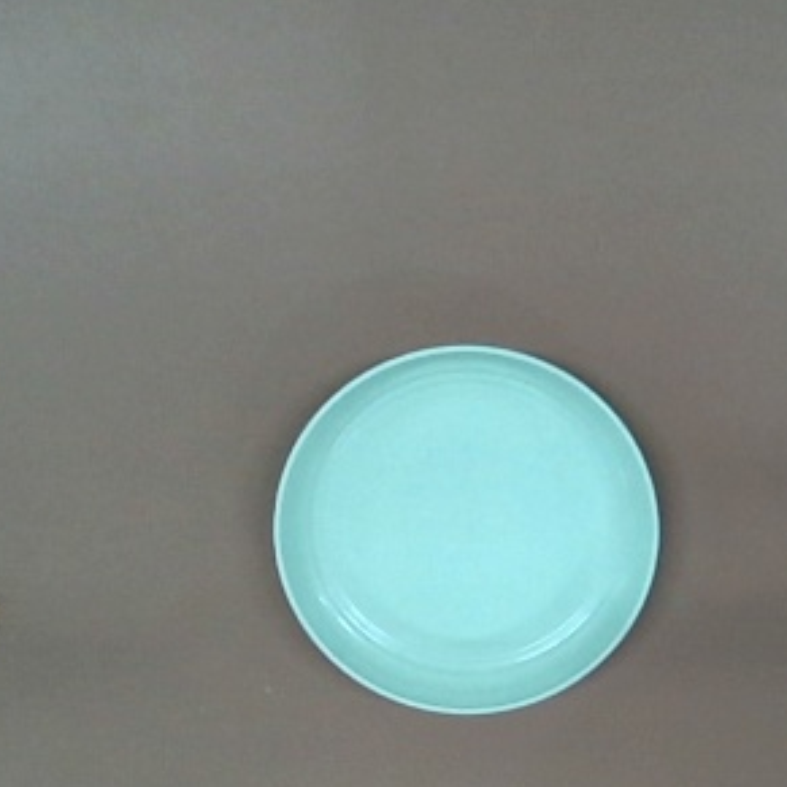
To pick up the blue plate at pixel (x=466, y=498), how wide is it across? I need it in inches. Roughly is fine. 8 inches
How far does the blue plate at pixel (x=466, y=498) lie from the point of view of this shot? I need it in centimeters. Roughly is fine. 56 centimeters
